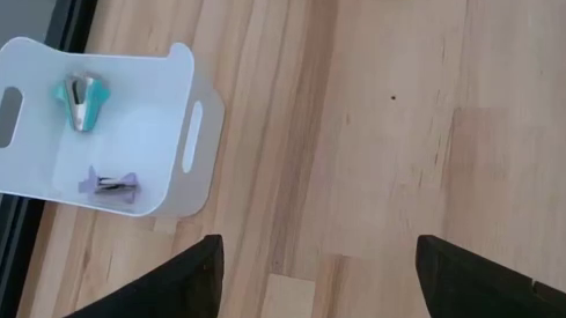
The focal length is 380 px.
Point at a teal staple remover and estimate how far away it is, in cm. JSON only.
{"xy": [82, 93], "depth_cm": 37.5}
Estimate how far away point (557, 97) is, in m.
0.297
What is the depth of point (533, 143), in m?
0.295
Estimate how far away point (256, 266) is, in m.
0.328
